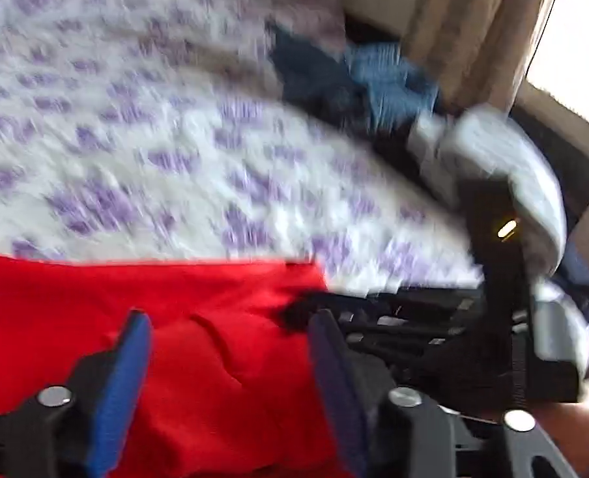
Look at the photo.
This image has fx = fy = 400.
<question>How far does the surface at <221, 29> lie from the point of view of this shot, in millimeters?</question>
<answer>674 millimeters.</answer>
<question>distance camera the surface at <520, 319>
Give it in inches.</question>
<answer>6.0 inches.</answer>
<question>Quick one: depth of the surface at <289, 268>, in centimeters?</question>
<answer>27.1 centimeters.</answer>
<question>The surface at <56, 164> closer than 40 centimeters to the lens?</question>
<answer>Yep.</answer>
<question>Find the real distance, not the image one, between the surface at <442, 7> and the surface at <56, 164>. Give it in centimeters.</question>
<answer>78.5 centimeters.</answer>
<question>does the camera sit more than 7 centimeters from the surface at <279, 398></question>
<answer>Yep.</answer>
